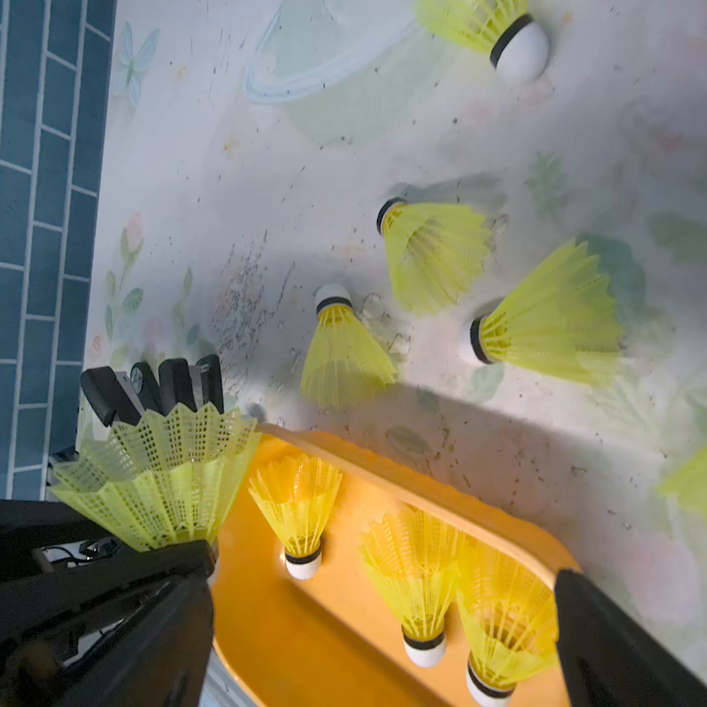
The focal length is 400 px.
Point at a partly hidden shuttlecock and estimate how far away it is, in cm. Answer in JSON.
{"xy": [407, 551], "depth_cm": 22.9}
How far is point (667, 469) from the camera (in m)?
0.192
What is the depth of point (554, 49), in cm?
22.5
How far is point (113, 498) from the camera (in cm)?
13.8
